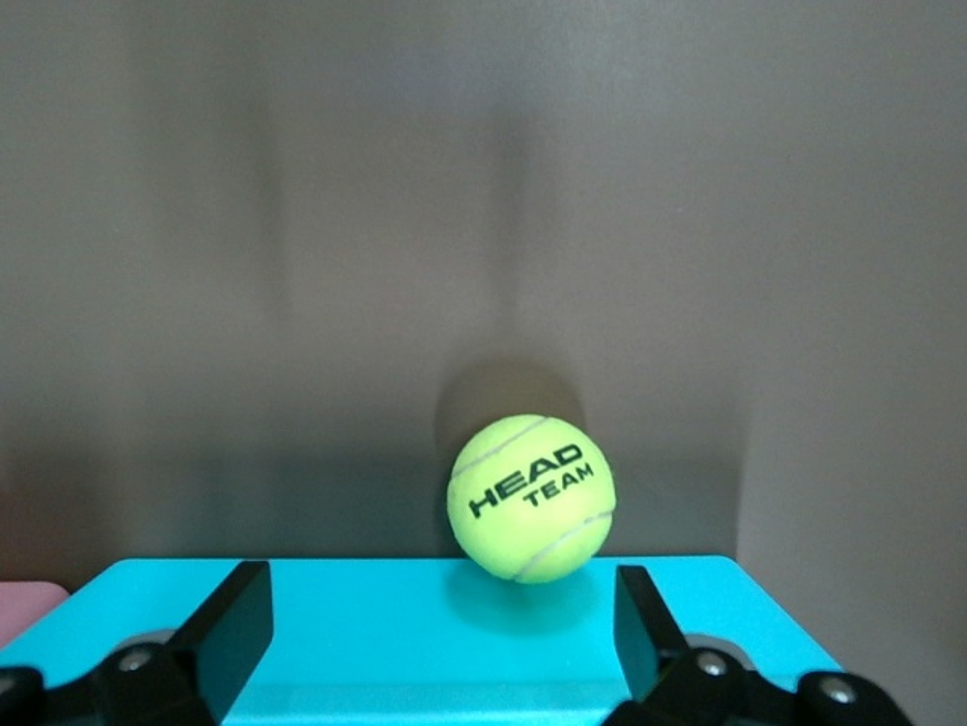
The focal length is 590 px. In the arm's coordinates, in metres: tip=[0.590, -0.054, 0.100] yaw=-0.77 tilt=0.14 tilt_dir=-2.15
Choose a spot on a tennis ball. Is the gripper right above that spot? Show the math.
Tennis ball: at (532, 487)
Going straight down, the gripper lands at: (452, 478)
Gap right in the image ≈ 0.029 m
Gap up in the image ≈ 0.005 m
Image right, in the arm's axes = (cos(yaw), sin(yaw)) = (cos(-0.77), sin(-0.77)) = (0.718, -0.696)
Image up, in the arm's axes = (-sin(yaw), cos(yaw)) = (0.696, 0.718)
Move = gap right * image right + gap up * image up = 0.029 * (0.718, -0.696) + 0.005 * (0.696, 0.718) = (0.024, -0.017) m
Target = tip + move = (0.590, -0.054) + (0.024, -0.017) = (0.614, -0.071) m
Distance to move = sqrt(0.024^2 + (-0.017)^2) = 0.029 m
Lined up (within 0.02 m)? 0.029 >= 0.02, so no
